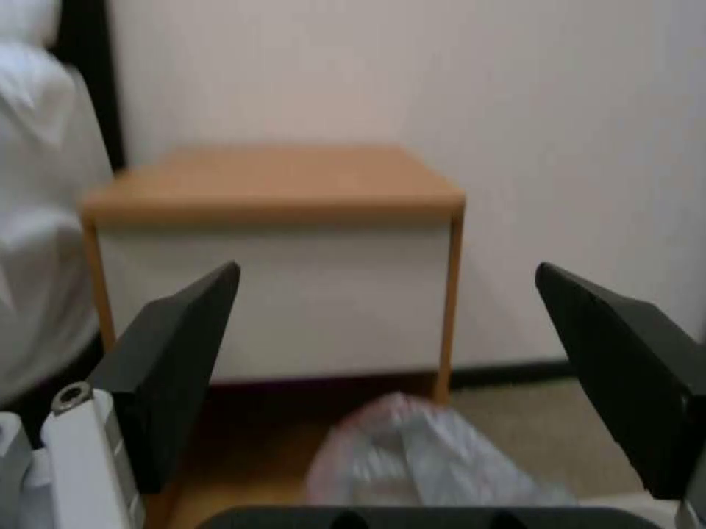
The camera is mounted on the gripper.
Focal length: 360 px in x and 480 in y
Between the spot at x=364, y=39 and the spot at x=657, y=151, what's closest to the camera? Answer in JSON.
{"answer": "spot at x=364, y=39"}
What depth does the camera see the spot at x=364, y=247 at? I need it in cm. Answer in JSON.
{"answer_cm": 36.8}
The spot at x=599, y=439 is it farther from camera than the spot at x=254, y=198? Answer in JSON.
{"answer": true}
